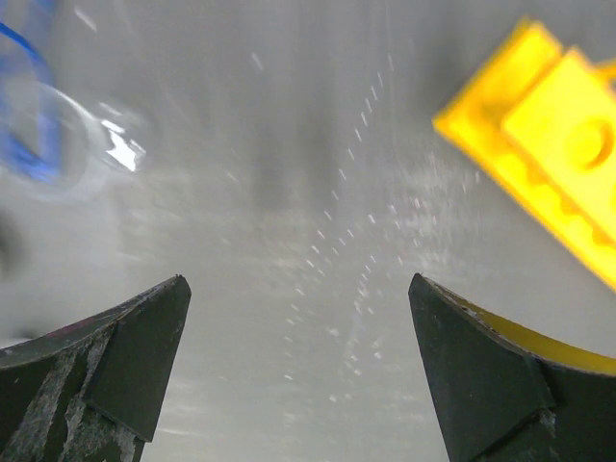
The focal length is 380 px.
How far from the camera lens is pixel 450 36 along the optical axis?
23.3 centimetres

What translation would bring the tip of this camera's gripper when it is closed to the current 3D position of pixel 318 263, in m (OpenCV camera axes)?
(0.011, 0.001, 0.132)

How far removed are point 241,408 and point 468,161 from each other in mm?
268

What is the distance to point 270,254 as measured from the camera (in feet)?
0.921

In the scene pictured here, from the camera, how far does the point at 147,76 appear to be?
249 millimetres

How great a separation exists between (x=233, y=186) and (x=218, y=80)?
7.1 cm

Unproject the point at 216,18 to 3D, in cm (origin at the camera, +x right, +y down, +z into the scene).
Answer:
(-5.8, -13.7, 23.7)

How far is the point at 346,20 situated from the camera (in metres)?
0.233

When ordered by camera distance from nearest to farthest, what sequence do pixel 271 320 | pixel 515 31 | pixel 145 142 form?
pixel 515 31 < pixel 145 142 < pixel 271 320

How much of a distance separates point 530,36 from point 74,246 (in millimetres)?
341

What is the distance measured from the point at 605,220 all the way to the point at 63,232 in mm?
342

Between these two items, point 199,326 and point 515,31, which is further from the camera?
point 199,326

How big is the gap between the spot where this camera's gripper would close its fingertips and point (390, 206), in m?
0.138

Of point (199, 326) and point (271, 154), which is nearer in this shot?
point (271, 154)

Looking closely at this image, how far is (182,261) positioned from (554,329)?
11.40 inches

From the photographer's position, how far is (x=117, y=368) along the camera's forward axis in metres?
0.093

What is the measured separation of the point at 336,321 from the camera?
0.294 meters

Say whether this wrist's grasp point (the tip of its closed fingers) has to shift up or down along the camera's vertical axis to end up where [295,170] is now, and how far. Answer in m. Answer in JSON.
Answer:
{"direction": "up", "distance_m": 0.064}

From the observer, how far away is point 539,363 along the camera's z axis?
2.78 inches

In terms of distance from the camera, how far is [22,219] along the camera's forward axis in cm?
28.4

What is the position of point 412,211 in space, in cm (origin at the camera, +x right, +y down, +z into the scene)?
(7.4, -1.6, 26.6)

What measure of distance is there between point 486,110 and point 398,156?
0.194 ft

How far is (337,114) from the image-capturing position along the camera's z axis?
0.819ft

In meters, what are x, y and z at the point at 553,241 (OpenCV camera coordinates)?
(0.175, 0.005, 0.266)

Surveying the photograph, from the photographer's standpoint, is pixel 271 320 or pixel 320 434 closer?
pixel 271 320

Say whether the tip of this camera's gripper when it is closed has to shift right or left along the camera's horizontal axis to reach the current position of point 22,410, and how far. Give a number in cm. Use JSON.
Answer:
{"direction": "left", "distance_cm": 4.3}

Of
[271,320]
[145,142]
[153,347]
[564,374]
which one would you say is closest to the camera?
[564,374]
